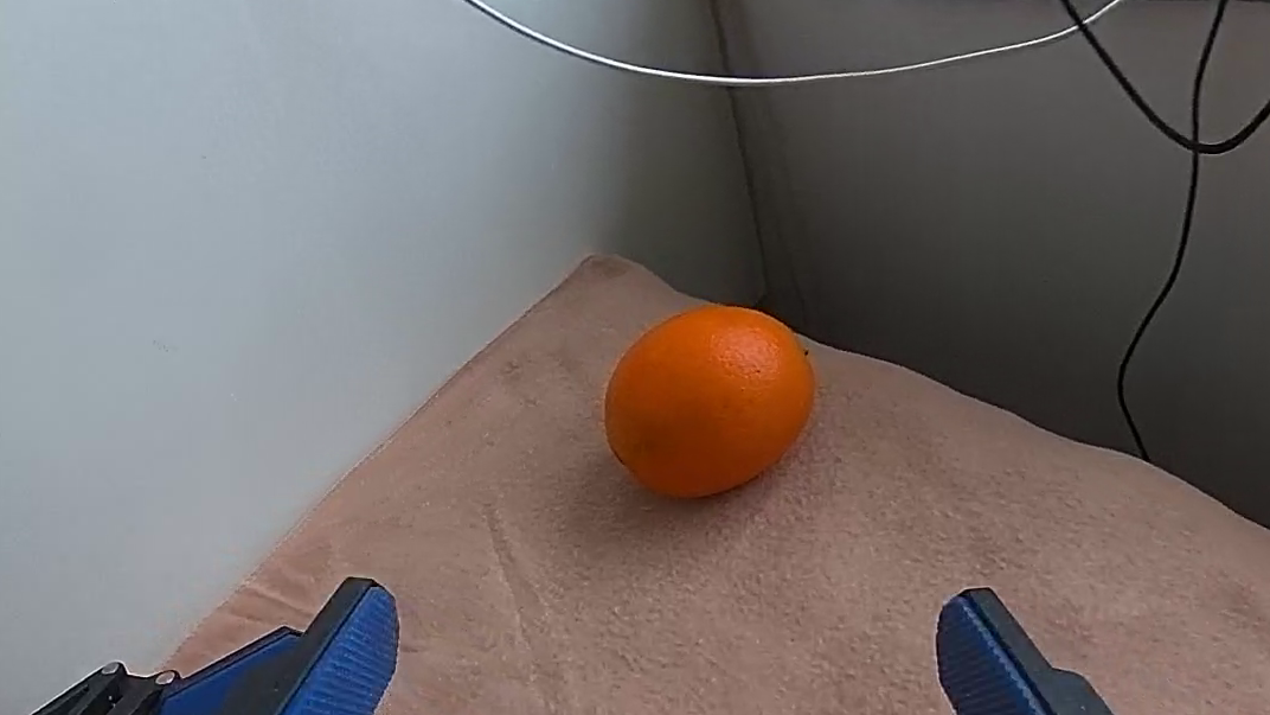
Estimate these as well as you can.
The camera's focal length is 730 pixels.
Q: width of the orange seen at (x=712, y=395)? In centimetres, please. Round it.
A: 7cm wide.
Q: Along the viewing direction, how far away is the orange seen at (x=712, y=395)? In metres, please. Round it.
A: Roughly 0.24m from the viewpoint.
